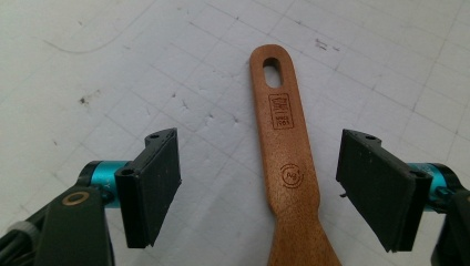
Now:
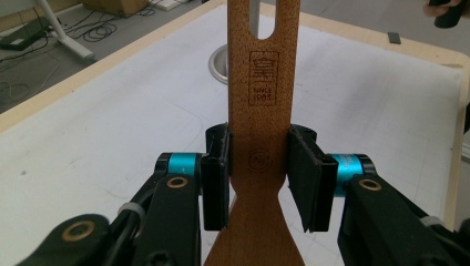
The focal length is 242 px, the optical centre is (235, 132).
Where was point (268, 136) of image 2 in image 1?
moved
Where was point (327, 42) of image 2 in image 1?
out of view
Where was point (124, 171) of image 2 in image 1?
[76, 11]
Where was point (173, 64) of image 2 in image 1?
out of view
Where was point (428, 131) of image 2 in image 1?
out of view
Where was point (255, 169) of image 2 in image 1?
moved
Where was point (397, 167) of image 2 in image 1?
out of view
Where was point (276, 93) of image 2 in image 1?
moved
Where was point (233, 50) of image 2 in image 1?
moved
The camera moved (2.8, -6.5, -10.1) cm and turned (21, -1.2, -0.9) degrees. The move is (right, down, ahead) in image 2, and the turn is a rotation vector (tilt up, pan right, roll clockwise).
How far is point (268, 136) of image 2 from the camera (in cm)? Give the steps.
Same point in image 1: it moved, so can't triangulate
Depth by eye ≈ 9.0 cm
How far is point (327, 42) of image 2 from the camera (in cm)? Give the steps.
Same point in image 1: out of view, so can't triangulate
Depth by eye ≈ 46.2 cm
